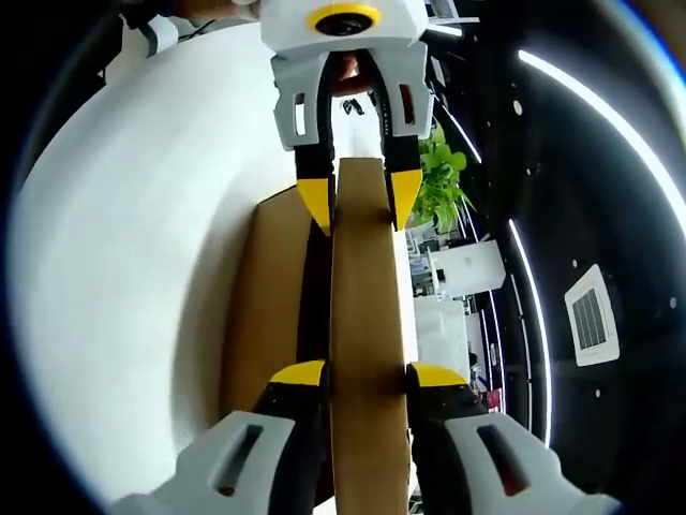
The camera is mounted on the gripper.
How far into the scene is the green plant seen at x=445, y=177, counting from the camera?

64.3 cm

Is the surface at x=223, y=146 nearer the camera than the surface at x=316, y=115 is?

No

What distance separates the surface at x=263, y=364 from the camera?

14.3 cm

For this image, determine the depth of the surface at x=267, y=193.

27.2 cm

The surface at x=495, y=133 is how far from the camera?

316.7 cm

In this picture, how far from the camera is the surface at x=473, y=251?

442.3 cm

